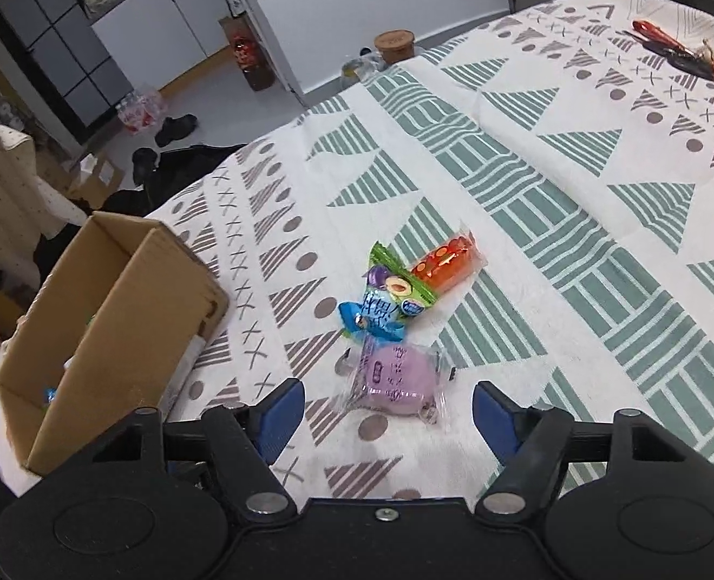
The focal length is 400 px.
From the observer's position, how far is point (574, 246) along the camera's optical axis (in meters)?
0.236

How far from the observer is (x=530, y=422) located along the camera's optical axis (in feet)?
0.302

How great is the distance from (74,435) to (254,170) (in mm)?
316

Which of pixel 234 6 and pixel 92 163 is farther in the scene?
pixel 92 163

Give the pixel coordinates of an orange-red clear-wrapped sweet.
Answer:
(445, 262)

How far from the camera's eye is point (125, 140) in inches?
79.41

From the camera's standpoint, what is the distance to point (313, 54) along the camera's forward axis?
4.028ft

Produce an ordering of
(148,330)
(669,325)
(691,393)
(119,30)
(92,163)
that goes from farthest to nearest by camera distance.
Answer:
1. (119,30)
2. (92,163)
3. (148,330)
4. (669,325)
5. (691,393)

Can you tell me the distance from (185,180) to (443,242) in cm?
90.9

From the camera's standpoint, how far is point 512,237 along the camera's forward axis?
26.1 centimetres

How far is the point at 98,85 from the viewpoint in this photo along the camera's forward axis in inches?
88.64

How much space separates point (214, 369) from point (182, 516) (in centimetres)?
26.1

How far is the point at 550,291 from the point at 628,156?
144 mm

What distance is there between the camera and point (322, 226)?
0.326 m

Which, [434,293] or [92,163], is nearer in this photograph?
[434,293]

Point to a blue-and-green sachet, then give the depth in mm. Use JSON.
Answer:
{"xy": [386, 301], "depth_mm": 237}

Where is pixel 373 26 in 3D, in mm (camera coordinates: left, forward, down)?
(-43, 1213, -930)

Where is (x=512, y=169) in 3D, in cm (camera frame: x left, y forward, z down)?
(-12.1, 29.1, -9.5)

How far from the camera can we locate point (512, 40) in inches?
15.46
